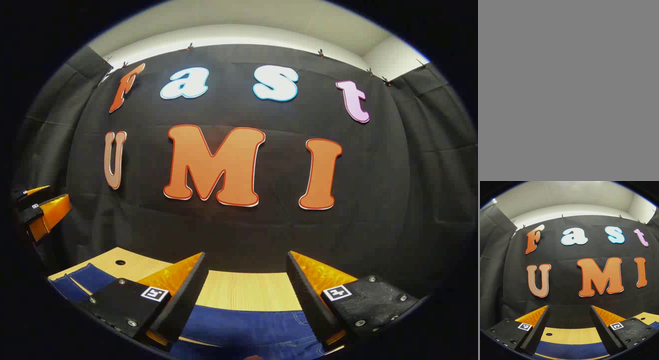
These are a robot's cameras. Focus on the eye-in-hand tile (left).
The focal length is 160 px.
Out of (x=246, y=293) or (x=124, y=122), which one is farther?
(x=124, y=122)

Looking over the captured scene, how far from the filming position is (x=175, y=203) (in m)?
0.571

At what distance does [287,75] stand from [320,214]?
0.719 meters

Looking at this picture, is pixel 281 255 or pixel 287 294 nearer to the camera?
pixel 287 294

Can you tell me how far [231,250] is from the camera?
1.945ft

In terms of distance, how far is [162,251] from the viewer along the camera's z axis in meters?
0.592

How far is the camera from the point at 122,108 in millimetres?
558

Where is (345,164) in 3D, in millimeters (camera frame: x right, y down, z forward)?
(452, -80, 565)

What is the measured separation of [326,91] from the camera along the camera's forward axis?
564 mm

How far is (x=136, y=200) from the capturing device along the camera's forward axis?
574 millimetres

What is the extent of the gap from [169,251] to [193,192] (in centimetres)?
33.4

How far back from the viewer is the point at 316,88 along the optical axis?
565 millimetres

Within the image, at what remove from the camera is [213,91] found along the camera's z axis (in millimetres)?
573

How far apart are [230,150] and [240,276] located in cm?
62.3

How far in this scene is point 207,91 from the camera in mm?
573

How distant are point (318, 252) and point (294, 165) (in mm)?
469

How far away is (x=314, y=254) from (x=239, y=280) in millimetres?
370

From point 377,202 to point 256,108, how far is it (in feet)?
2.536

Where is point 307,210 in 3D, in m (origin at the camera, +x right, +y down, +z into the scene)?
(0.268, 0.133, 0.573)

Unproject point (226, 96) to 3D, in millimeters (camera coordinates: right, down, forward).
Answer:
(-55, -392, 572)

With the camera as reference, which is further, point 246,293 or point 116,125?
point 116,125
